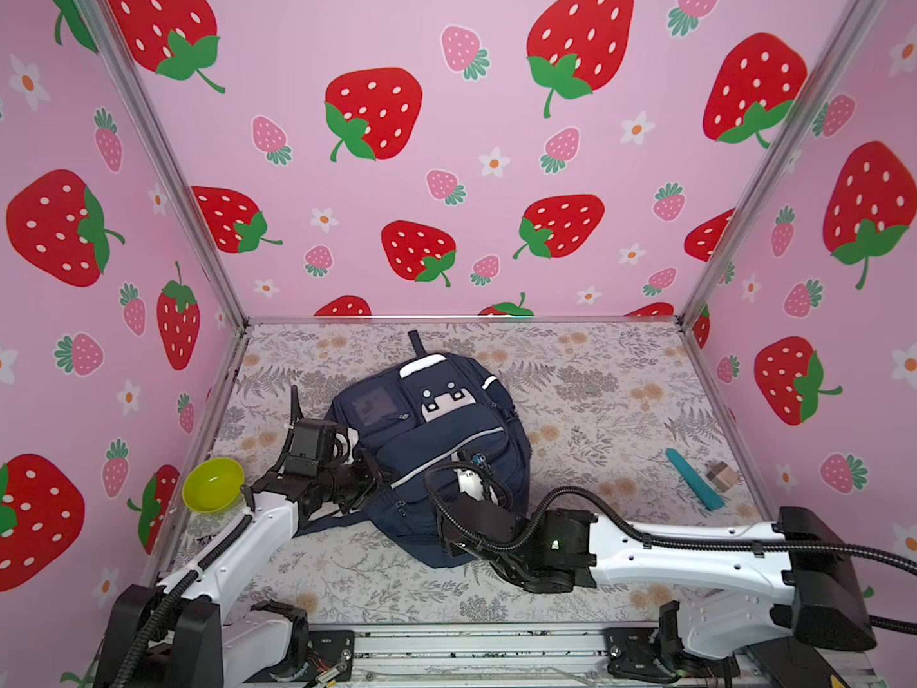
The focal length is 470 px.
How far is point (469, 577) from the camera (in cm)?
83.7
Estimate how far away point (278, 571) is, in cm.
84.2
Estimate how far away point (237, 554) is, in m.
0.500
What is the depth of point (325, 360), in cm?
116.1
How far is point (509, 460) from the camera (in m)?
0.856
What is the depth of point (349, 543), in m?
0.877
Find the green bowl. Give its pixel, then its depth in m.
(208, 484), 0.921 m
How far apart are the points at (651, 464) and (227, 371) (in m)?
1.027
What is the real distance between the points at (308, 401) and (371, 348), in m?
0.208
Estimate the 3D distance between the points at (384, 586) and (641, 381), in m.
0.735
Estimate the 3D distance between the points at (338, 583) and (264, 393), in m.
0.476
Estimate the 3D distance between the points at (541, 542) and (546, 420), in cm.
54.1
